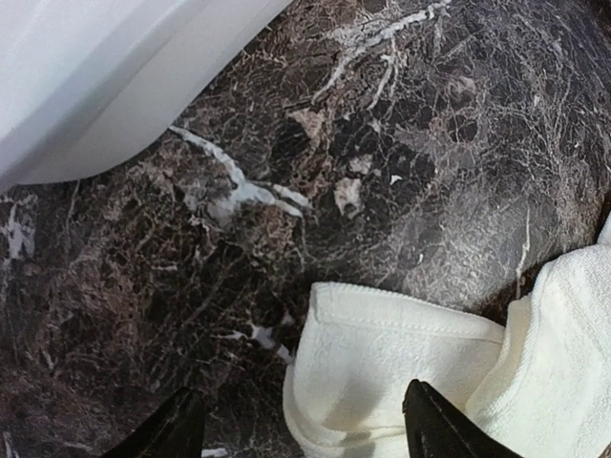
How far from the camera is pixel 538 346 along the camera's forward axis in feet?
0.33

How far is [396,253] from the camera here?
13.2cm

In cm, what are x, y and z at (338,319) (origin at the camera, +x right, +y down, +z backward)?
(1.4, 3.1, -11.1)

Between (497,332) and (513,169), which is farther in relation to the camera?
(513,169)

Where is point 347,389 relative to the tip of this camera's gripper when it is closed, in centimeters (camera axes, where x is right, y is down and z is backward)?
(1.5, 0.2, -1.2)

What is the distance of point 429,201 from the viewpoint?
0.14 m

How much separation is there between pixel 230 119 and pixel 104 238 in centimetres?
7.5

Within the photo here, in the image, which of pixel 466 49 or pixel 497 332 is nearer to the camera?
pixel 497 332

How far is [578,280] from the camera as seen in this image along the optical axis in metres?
0.13

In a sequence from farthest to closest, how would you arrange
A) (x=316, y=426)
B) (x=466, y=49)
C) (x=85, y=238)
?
1. (x=466, y=49)
2. (x=85, y=238)
3. (x=316, y=426)

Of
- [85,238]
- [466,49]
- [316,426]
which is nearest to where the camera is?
[316,426]

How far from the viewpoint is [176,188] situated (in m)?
0.13

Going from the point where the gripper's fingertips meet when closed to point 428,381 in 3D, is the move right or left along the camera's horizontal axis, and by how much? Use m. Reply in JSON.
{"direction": "right", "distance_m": 0.047}

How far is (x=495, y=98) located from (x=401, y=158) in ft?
0.24

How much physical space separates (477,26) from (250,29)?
140 millimetres

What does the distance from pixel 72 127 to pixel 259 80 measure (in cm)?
9.6

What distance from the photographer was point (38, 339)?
0.382 feet

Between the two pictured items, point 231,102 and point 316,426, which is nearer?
point 316,426

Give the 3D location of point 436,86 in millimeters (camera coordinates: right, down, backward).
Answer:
(69, -72, -142)

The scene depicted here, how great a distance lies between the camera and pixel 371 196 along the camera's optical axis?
0.13 m

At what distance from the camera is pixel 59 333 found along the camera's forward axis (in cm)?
11.8

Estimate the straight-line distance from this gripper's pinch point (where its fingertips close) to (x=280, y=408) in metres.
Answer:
0.04

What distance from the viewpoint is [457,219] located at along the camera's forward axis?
0.14 m

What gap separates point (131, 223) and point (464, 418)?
0.445 feet

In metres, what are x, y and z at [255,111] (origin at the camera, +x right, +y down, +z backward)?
(-0.018, -0.051, -0.134)

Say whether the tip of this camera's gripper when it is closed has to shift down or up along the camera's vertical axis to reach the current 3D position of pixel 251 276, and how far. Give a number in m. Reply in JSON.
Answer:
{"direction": "up", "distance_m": 0.036}

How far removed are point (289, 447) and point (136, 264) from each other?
102 millimetres
